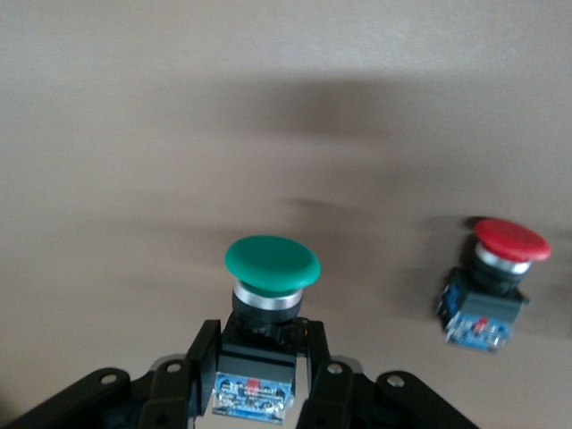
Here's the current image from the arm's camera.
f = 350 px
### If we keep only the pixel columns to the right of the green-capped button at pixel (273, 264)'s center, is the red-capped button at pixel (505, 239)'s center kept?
Yes

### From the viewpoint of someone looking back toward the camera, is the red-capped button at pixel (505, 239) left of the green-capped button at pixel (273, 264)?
Yes

